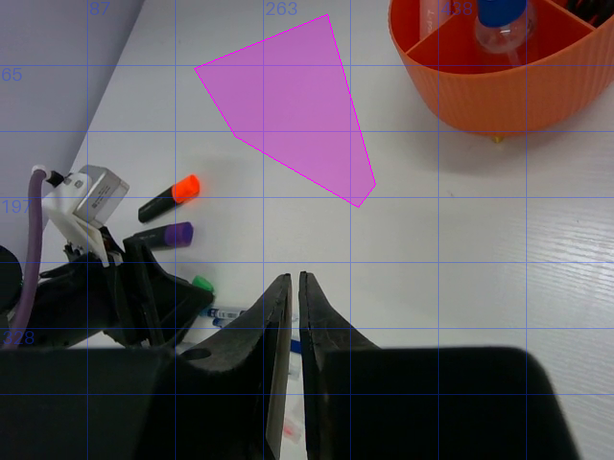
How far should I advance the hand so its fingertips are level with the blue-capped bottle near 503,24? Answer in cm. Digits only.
13.7

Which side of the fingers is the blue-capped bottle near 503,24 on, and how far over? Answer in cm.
right 11.3

